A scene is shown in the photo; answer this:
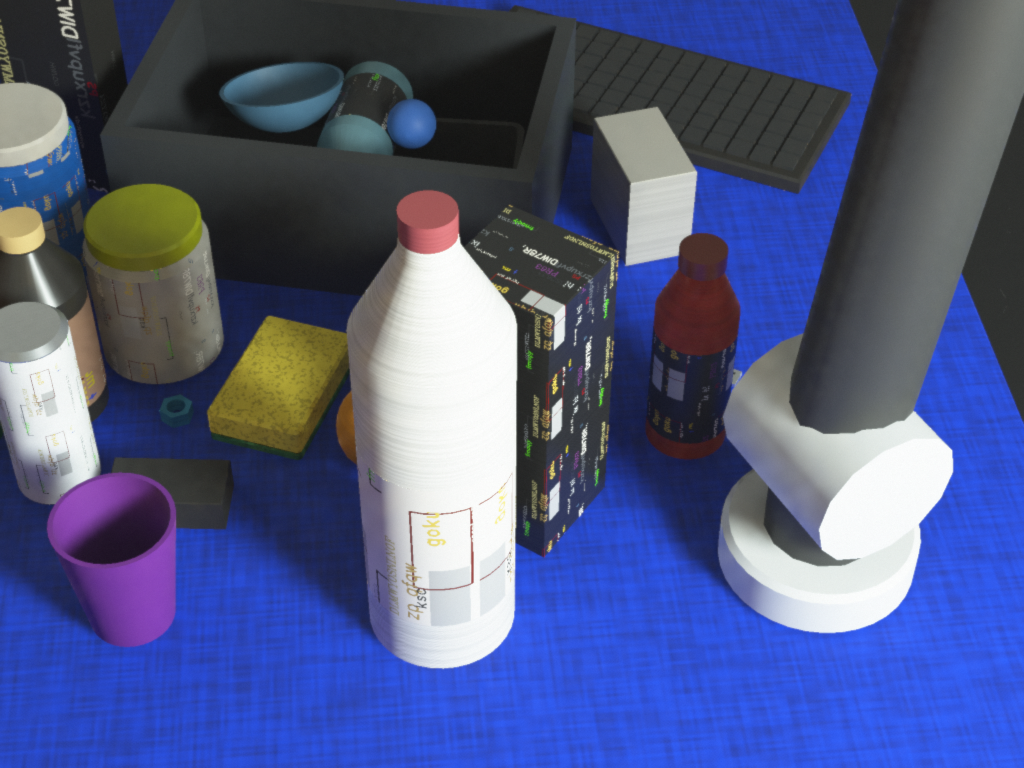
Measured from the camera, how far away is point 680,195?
1298 millimetres

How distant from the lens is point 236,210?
1.270 meters

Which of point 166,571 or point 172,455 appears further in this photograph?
point 172,455

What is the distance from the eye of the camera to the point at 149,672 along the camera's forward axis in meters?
1.068

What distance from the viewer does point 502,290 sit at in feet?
3.311

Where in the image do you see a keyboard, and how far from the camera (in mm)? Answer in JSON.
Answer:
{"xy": [707, 104], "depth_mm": 1446}

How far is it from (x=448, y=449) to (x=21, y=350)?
291 millimetres

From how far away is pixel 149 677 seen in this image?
1.066 metres

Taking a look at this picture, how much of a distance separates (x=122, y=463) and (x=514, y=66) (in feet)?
1.447

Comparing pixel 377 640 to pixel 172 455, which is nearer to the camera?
pixel 377 640

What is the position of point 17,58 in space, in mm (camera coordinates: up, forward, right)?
(238, 1325, -361)

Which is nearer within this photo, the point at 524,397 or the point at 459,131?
the point at 524,397

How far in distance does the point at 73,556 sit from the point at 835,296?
466 millimetres

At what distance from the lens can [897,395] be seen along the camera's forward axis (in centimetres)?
99.1

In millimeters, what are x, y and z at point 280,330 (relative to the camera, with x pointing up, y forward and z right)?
(37, 1241, -158)

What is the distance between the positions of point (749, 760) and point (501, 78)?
1.928 ft

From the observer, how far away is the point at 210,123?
1.446 m

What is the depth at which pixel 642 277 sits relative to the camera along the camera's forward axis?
4.338 ft

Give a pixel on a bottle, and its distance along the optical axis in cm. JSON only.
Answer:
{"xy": [435, 443], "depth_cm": 93.7}
